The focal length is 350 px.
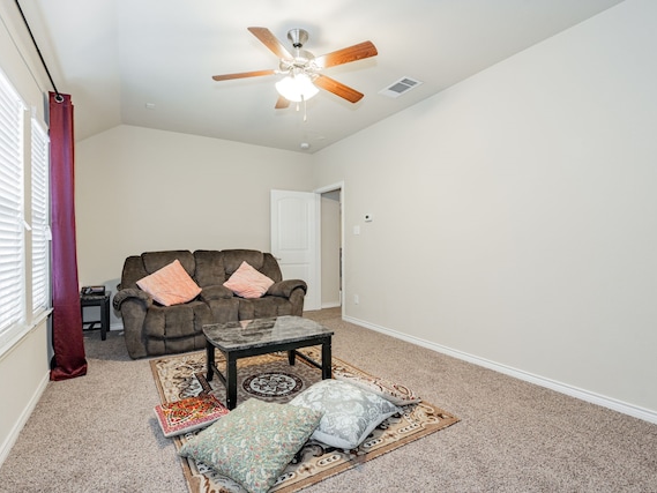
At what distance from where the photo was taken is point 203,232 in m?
4.95

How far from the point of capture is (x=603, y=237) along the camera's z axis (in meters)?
2.48

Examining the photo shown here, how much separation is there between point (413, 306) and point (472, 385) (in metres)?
1.26

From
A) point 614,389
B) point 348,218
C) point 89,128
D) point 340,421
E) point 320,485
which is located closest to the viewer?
point 320,485

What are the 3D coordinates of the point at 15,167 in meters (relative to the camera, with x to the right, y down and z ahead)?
(-1.94, -0.49, 2.08)

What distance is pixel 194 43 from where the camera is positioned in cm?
264

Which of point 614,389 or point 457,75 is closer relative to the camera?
point 614,389

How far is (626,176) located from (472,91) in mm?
1481

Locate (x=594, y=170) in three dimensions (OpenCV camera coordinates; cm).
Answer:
(184, -53, 253)

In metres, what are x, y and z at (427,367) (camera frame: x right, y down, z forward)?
(0.88, 1.08, 3.17)

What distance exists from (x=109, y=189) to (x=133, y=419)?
3.22 m

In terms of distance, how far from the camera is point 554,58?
272 centimetres

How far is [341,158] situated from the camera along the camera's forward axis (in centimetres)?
521

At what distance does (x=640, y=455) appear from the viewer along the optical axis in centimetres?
190

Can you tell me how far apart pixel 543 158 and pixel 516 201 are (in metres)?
0.37

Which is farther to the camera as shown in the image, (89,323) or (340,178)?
(340,178)

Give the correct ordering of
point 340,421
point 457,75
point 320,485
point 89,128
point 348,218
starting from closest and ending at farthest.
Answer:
point 320,485
point 340,421
point 457,75
point 89,128
point 348,218

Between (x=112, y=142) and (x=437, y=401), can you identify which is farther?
(x=112, y=142)

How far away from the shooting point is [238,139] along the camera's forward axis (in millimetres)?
5038

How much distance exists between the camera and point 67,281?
2.79 m

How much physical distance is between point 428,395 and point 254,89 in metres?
3.12

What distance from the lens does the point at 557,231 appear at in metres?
2.72

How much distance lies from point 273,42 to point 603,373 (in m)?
3.09
